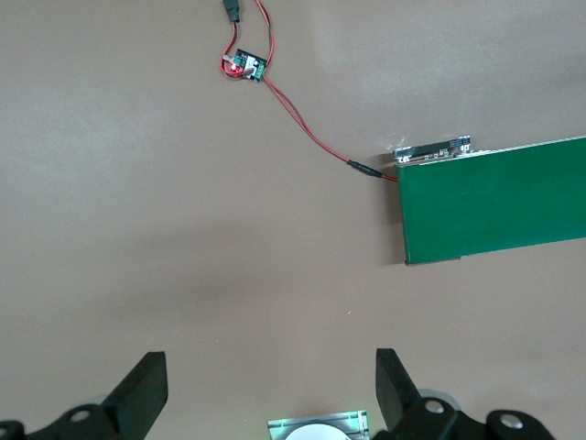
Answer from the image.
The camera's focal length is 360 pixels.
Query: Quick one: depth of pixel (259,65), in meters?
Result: 0.542 meters
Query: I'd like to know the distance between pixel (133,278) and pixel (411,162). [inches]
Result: 20.1 inches
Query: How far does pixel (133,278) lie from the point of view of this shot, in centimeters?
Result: 63.6 centimeters
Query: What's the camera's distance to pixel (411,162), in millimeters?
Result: 513 millimeters
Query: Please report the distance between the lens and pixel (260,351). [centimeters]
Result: 66.1 centimeters
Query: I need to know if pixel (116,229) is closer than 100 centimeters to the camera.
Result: yes
